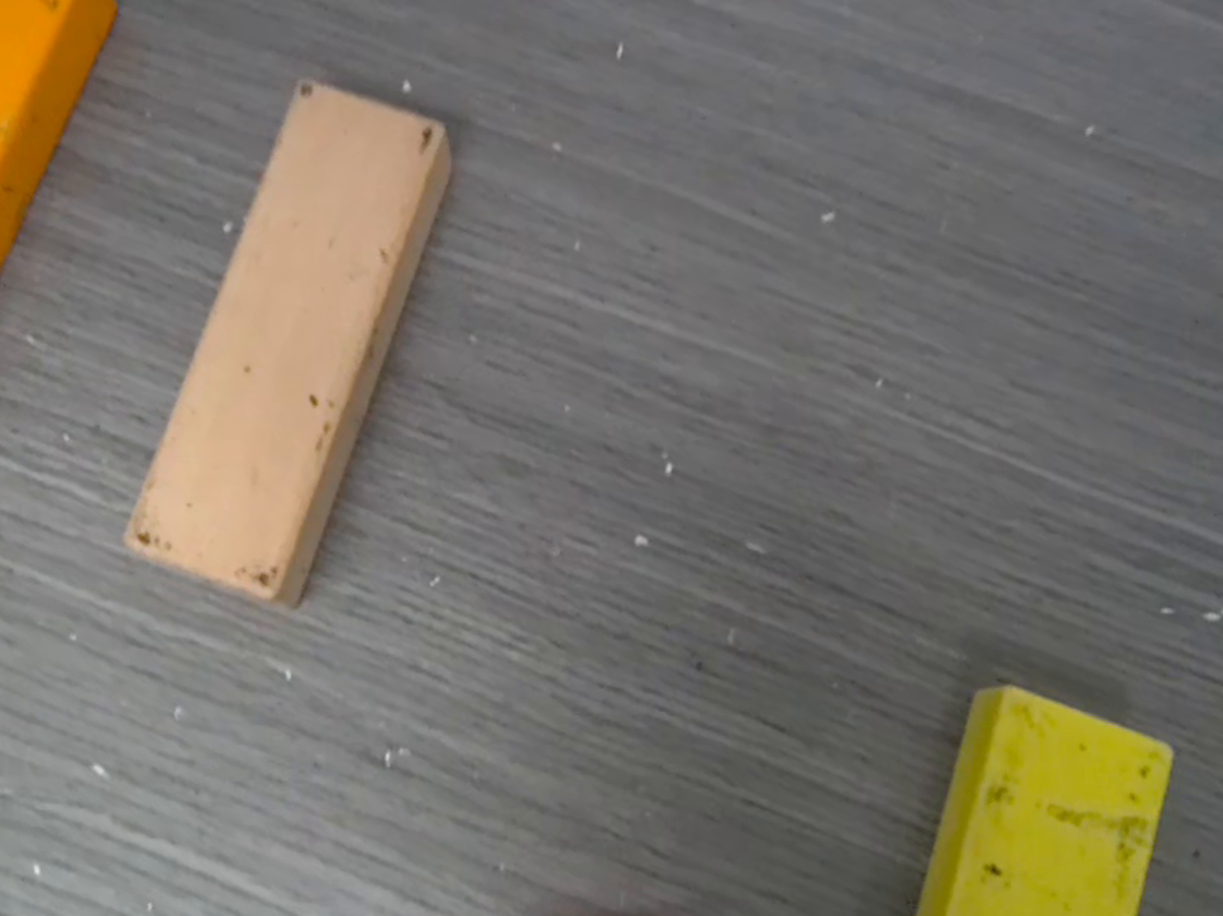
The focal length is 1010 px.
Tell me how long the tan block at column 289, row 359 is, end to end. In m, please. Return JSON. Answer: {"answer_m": 0.090}
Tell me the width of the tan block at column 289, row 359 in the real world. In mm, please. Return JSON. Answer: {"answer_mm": 32}
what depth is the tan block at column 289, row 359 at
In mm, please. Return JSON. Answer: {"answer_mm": 184}
